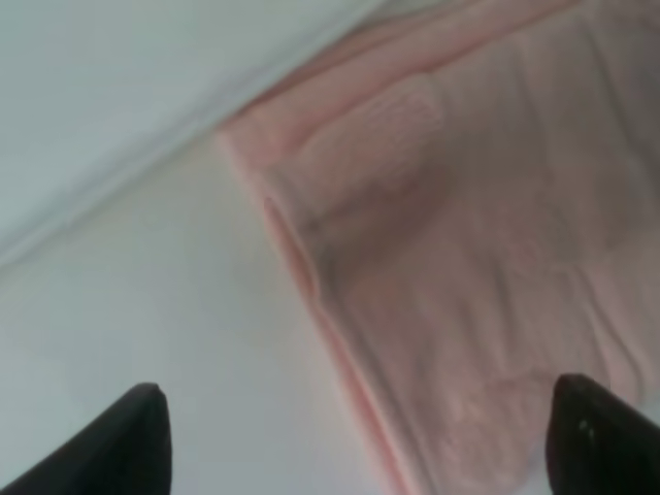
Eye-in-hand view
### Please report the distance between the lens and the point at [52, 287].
14.8cm

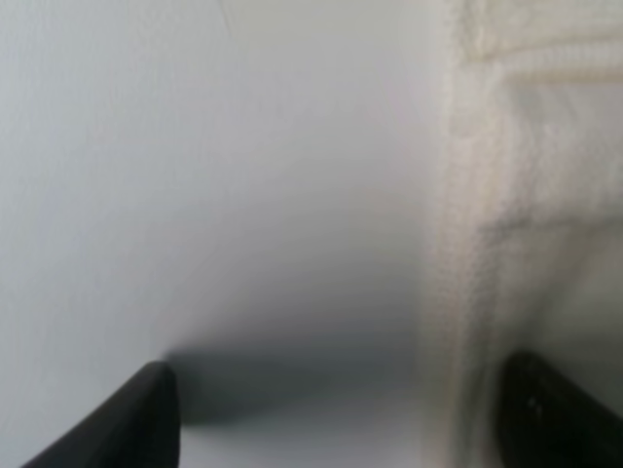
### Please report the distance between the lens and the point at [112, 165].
10.9cm

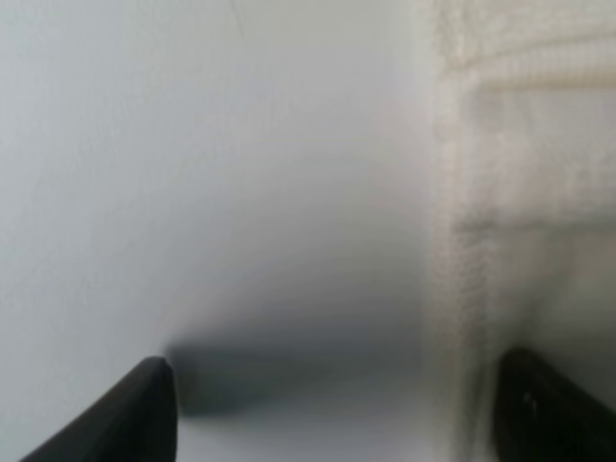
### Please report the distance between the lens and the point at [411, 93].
10.6cm

